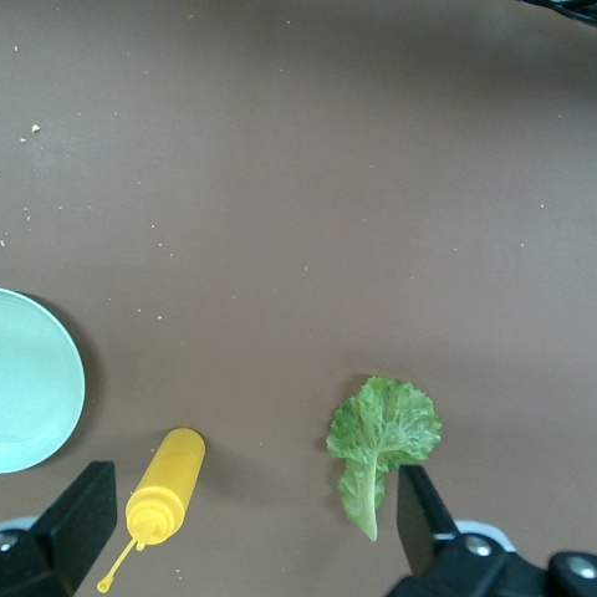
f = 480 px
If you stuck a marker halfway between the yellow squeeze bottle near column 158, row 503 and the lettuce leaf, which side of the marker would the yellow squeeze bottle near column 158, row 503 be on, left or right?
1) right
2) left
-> 2) left
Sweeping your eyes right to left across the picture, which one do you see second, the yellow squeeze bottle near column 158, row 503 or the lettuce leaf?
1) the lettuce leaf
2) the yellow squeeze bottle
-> 2) the yellow squeeze bottle
